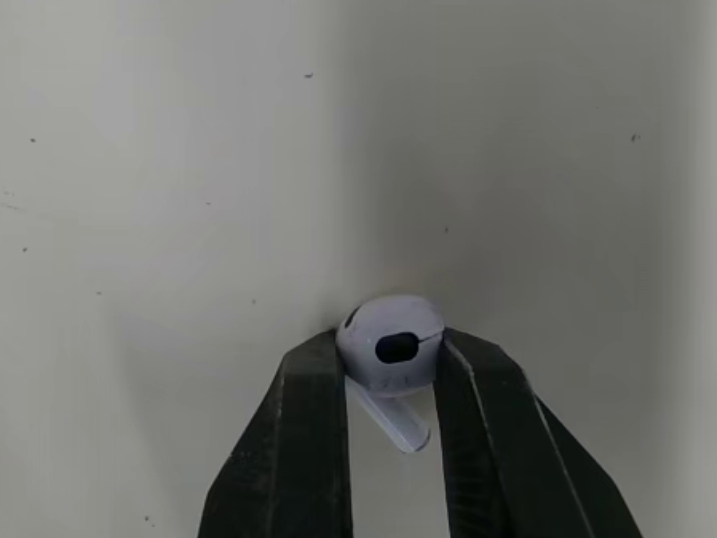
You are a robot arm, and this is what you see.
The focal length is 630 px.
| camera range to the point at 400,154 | 9.3 centimetres |
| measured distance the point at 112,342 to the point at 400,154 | 5.5 centimetres |
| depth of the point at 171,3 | 8.5 centimetres |
